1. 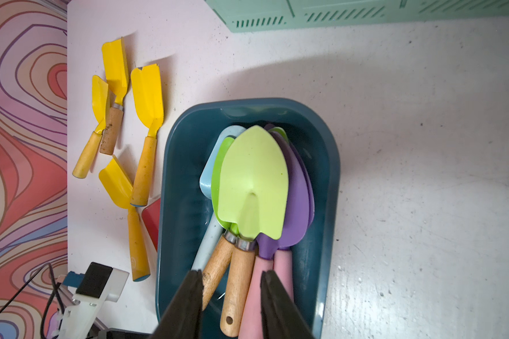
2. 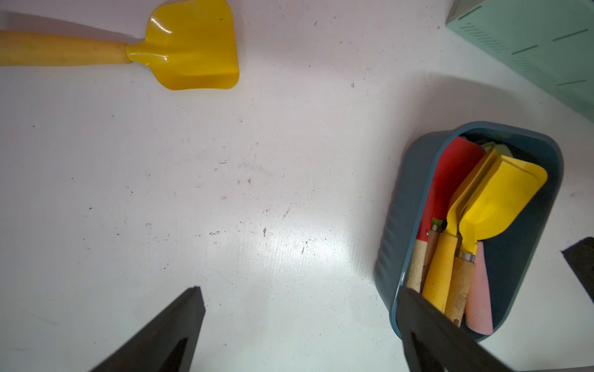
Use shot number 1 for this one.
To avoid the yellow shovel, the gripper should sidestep right.
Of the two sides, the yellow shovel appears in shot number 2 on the right.
